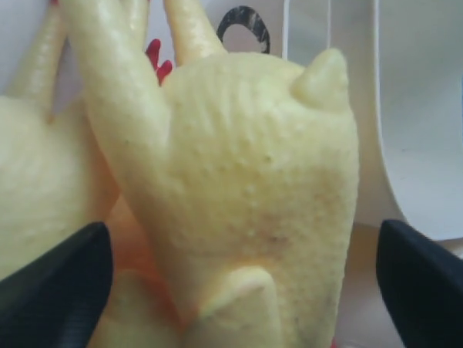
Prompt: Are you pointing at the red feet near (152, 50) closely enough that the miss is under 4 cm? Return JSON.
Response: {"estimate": false}

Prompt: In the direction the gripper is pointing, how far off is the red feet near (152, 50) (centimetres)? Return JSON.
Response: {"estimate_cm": 13.1}

